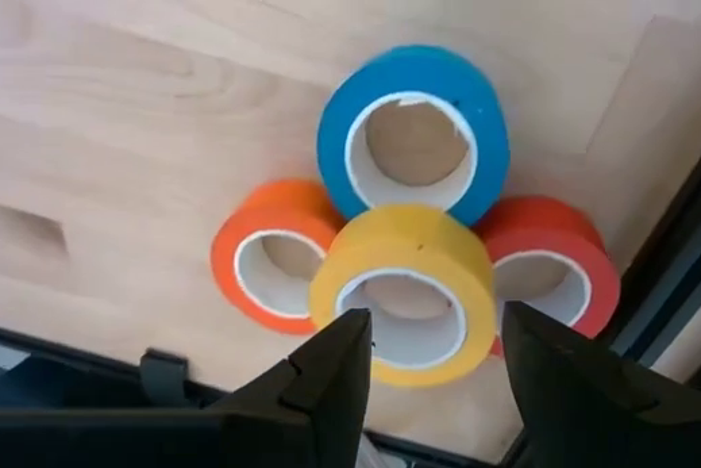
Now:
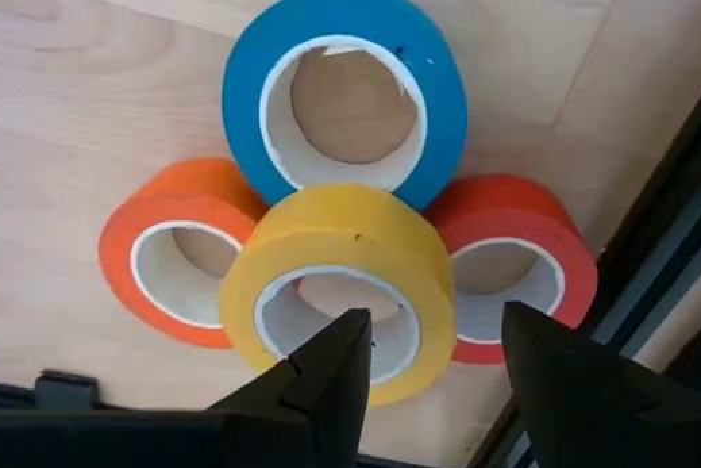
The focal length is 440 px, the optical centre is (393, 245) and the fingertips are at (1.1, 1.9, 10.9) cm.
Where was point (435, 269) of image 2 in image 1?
[480, 275]
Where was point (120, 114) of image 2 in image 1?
[231, 145]
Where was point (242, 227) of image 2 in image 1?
[325, 236]
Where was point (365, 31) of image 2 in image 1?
[431, 88]
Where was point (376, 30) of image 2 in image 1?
[440, 87]
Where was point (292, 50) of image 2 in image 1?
[374, 102]
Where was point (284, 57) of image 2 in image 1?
[367, 107]
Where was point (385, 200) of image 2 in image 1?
[440, 218]
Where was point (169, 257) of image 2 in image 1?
[260, 259]
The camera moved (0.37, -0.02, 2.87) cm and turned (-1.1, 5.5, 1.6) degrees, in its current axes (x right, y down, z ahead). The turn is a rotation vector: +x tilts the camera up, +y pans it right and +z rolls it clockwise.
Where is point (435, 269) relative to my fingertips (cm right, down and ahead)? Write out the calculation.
Same point in image 1: (480, 275)
Lens distortion: small
Corrected for the turn = (480, 275) rotated by (1.1, -5.5, -1.6) degrees = (437, 264)
Disparity in y = 264 - 269 = -5 px, too small to triangulate
Depth ≈ 10.5 cm
Right of the camera = (x - centre x) · depth / focal length = (435 - 393) · 10.5 / 440 = 1.0 cm
Down from the camera = (y - centre y) · depth / focal length = (269 - 245) · 10.5 / 440 = 0.6 cm
From the fingertips = (right, down, depth) - fingertips = (1.0, 0.6, 10.5) - (1.1, 1.9, 10.9) = (-0.1, -1.3, -0.4) cm
Would closing now pinch that exact spot? maybe
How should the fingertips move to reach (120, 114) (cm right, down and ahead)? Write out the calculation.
Same point in image 1: (231, 145)
Lens distortion: small
Corrected for the turn = (231, 145) rotated by (1.1, -5.5, -1.6) degrees = (177, 137)
Disparity in x = 177 - 120 = 57 px
Pixels from centre = 177 - 393 = -216 px
Depth = (focal length · move right - pixels from centre · move ahead) / disparity = (440 · 0.37 - (-216) · 2.87) / 57 = (162.8 - (-619.92)) / 57 = 782.72 / 57 = 13.7 cm
Right of the camera = (x - centre x) · depth / focal length = (120 - 393) · 13.7 / 440 = -8.5 cm
Down from the camera = (y - centre y) · depth / focal length = (114 - 245) · 13.7 / 440 = -4.1 cm
From the fingertips = (right, down, depth) - fingertips = (-8.5, -4.1, 13.7) - (1.1, 1.9, 10.9) = (-9.6, -6.0, 2.8) cm
Would closing now pinch that exact spot? no
